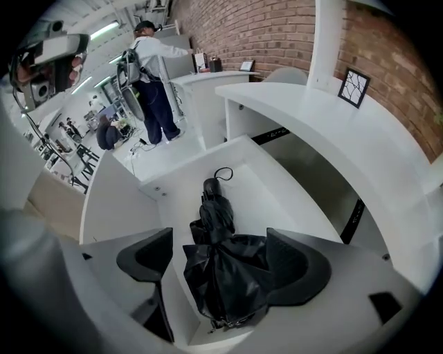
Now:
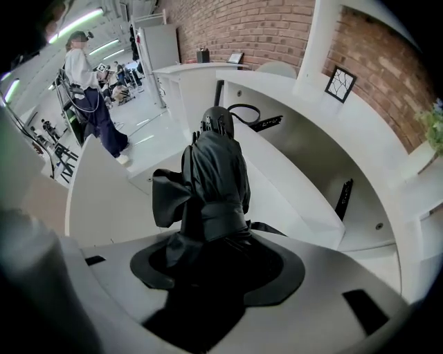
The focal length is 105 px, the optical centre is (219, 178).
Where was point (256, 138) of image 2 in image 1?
[258, 152]
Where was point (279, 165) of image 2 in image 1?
[281, 181]
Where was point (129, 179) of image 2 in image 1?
[139, 187]
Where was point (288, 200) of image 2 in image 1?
[290, 218]
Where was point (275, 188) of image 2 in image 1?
[278, 203]
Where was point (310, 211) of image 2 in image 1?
[312, 231]
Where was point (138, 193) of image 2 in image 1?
[147, 199]
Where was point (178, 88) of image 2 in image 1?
[191, 98]
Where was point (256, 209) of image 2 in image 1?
[255, 224]
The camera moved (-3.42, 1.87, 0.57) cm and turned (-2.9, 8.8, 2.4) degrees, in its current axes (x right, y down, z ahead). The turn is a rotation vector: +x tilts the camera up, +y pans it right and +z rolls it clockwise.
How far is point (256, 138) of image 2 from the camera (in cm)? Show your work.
Same point in image 1: (258, 152)
Lens distortion: small
With the camera's turn undone = (258, 152) rotated by (2.9, -8.8, -2.4) degrees = (240, 146)
Shift in x = 240 - 256 = -16 px
Pixels from centre = 240 - 219 = 21 px
Depth = (focal length * move right - pixels from centre * move ahead) / shift = (105 * (-3.42) - 21 * 0.57) / (-16) = (-359.1 - 11.97) / (-16) = -371.07 / (-16) = 23.2 cm
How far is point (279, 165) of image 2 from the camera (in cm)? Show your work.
Same point in image 1: (281, 181)
Lens distortion: too large to triangulate
Depth ~ 20.7 cm
